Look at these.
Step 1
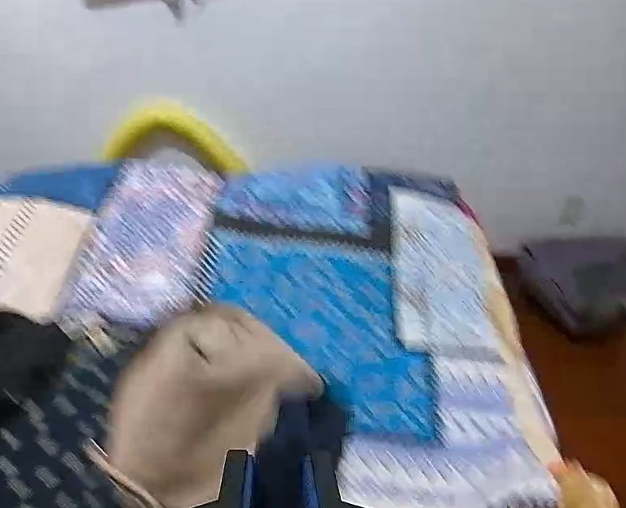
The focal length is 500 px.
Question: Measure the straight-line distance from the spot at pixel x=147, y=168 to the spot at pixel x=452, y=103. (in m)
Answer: 0.94 m

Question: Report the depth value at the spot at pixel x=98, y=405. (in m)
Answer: Somewhere near 0.35 m.

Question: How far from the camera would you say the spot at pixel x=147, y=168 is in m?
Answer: That's 0.74 m.

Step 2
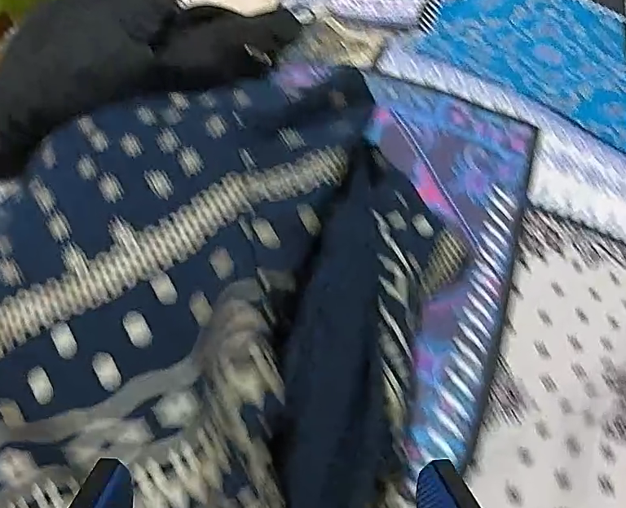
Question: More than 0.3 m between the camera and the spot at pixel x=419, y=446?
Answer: Nope.

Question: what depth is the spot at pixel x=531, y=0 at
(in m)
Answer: The depth is 0.48 m.

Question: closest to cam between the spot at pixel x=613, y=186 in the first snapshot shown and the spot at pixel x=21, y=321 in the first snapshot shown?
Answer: I'd say the spot at pixel x=21, y=321 in the first snapshot shown.

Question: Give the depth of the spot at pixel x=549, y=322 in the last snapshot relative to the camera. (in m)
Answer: Looks like 0.25 m.

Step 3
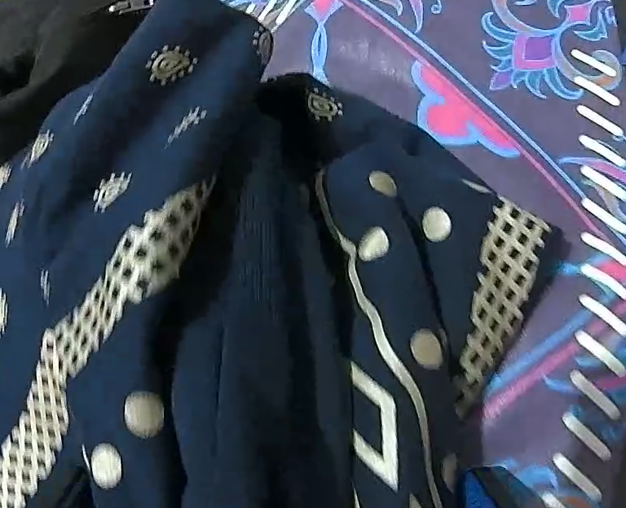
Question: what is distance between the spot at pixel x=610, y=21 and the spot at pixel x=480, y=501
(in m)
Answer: Best guess: 0.14 m.

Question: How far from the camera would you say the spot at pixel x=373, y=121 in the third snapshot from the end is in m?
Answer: Somewhere near 1.39 m.

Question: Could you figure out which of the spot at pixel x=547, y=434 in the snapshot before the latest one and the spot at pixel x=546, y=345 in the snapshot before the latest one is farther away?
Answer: It would be the spot at pixel x=546, y=345 in the snapshot before the latest one.

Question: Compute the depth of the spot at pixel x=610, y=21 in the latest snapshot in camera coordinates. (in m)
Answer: It's 0.12 m away.

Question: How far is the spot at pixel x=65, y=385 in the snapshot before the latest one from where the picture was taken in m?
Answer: 0.16 m from the camera.

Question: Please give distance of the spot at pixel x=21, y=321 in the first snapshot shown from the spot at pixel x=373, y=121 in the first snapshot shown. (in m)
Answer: 1.12 m or so.

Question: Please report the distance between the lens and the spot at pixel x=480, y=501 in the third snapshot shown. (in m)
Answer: It's 0.09 m away.

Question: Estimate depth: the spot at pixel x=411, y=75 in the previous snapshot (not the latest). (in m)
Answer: Around 0.35 m.

